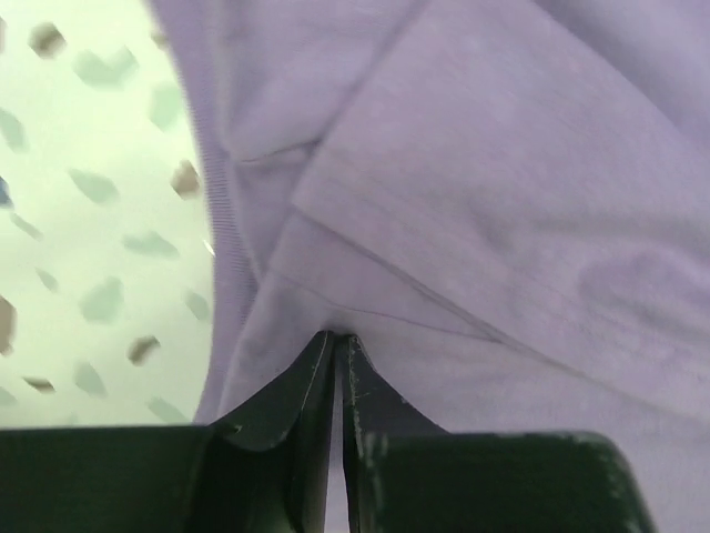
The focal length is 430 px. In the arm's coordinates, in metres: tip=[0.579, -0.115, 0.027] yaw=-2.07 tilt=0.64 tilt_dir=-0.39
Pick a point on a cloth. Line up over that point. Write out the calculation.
Cloth: at (467, 182)
Going straight down, the gripper lands at: (339, 337)
Gap right in the picture ≈ 0.040 m
Gap up in the picture ≈ 0.054 m
Picture right, in the arm's axes = (cos(yaw), sin(yaw)) = (cos(-2.07), sin(-2.07)) = (-0.479, -0.878)
Picture up, in the arm's axes = (-sin(yaw), cos(yaw)) = (0.878, -0.479)
Move = gap right × picture right + gap up × picture up = 0.040 × (-0.479, -0.878) + 0.054 × (0.878, -0.479) = (0.028, -0.061) m
Goal = tip + move = (0.579, -0.115) + (0.028, -0.061) = (0.607, -0.176) m
Distance to move = √(0.028² + (-0.061)²) = 0.067 m
Lined up to begin with (within 0.02 m)? 0.067 ≥ 0.02, so no
